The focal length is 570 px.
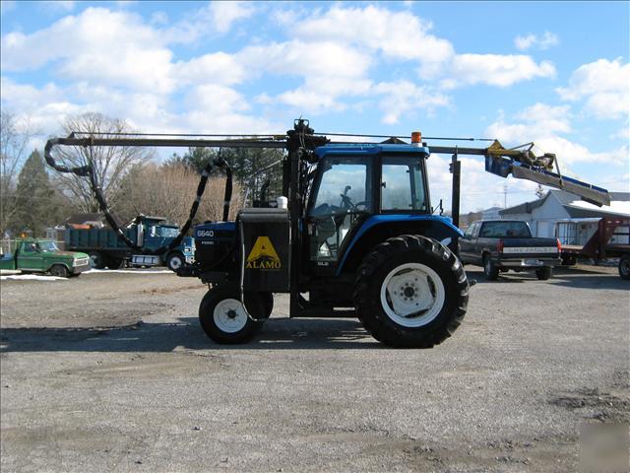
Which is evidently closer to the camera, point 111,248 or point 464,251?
point 464,251

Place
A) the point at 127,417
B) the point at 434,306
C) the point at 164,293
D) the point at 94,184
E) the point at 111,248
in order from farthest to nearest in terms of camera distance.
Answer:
the point at 111,248, the point at 164,293, the point at 94,184, the point at 434,306, the point at 127,417

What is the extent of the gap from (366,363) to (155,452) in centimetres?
310

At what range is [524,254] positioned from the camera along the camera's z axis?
59.0ft

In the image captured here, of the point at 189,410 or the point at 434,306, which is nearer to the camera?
the point at 189,410

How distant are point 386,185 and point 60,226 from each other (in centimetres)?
5481

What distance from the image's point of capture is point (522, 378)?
20.2 feet

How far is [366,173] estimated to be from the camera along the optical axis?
815 cm

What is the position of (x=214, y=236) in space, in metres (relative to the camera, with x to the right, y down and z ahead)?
(-1.51, 0.01, 8.49)

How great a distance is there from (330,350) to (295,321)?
239 cm

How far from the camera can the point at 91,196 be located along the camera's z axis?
59.8 m

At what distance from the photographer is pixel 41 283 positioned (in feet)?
65.6

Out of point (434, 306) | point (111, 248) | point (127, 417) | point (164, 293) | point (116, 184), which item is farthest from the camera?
point (116, 184)

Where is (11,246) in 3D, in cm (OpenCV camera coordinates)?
(-2080, 71, 3891)

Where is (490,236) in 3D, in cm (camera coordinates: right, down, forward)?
(608, -2, 1966)

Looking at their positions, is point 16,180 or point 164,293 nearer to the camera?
point 164,293

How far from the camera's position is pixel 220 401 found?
550cm

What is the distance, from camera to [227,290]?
26.5 ft

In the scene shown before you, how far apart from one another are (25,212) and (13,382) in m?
60.3

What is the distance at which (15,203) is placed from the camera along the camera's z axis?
56.6m

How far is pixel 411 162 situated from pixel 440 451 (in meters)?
4.73

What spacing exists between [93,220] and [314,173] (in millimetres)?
45934

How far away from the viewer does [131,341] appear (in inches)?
331
